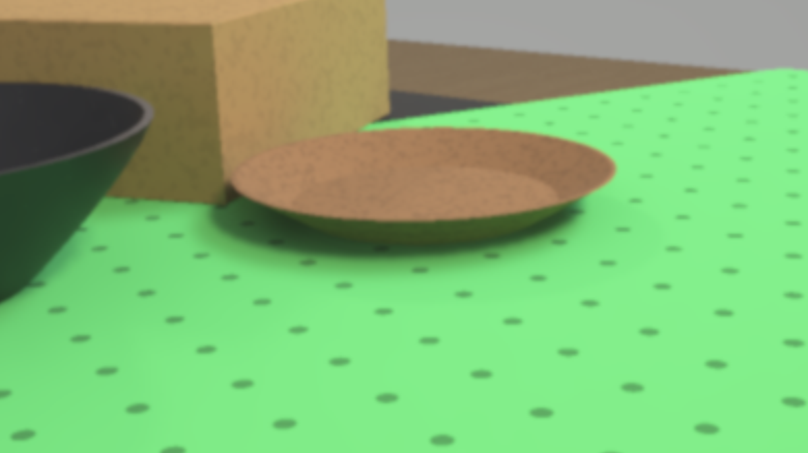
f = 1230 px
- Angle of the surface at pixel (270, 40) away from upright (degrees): 0
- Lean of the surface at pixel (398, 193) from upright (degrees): 90
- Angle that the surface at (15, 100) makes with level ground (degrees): 60
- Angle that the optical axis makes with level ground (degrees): 17
